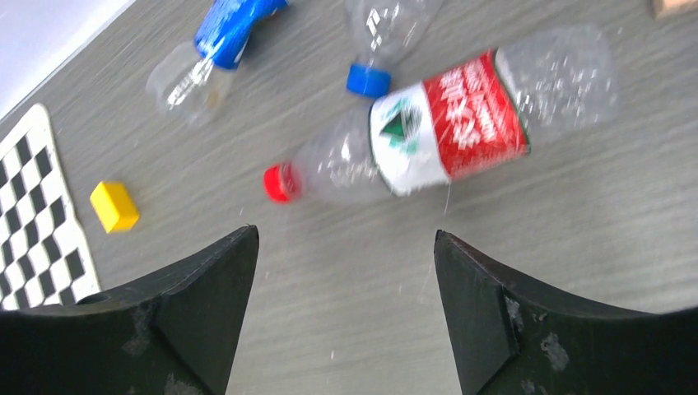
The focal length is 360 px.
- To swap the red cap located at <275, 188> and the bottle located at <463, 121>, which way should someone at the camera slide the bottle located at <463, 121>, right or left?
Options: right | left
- left
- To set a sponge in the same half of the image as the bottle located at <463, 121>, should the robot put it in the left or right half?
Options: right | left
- right
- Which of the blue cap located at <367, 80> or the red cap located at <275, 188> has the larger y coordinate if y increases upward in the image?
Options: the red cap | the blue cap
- the blue cap
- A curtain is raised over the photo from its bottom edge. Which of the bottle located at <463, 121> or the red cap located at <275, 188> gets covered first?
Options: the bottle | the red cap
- the red cap
